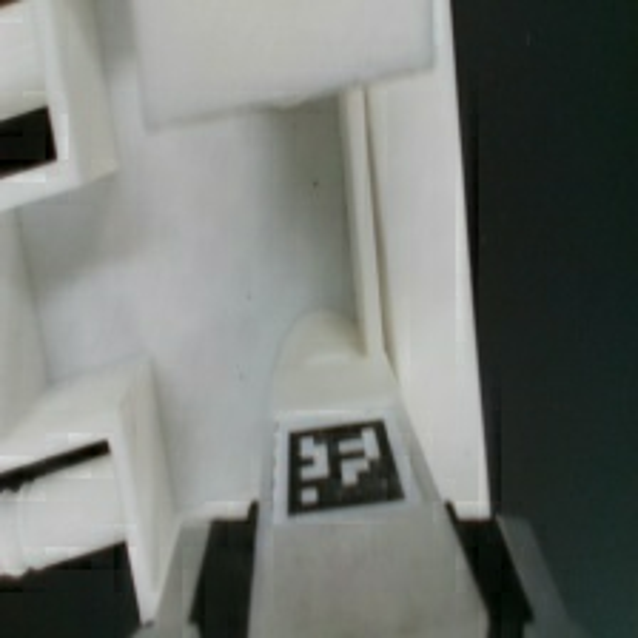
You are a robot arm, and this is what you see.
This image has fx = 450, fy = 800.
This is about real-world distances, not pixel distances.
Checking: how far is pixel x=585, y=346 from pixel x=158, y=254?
13.6 cm

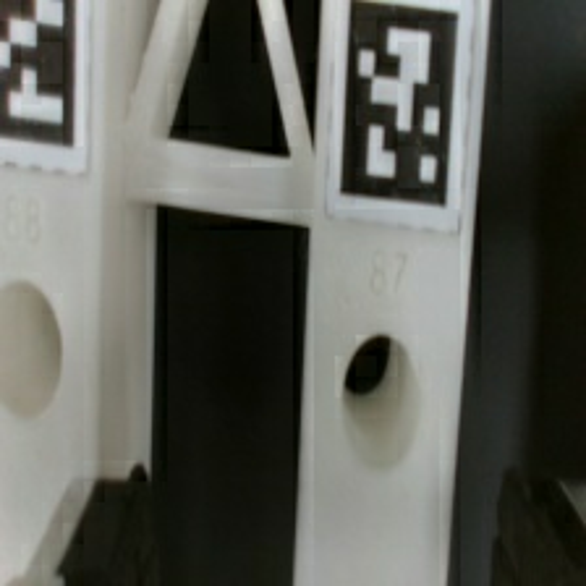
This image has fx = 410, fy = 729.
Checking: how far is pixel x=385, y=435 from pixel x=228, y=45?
6.5 cm

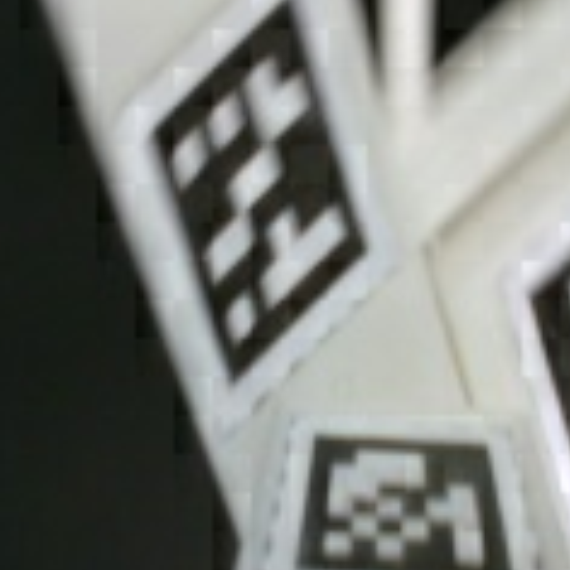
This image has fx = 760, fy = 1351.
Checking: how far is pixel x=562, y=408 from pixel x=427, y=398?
1.8 cm

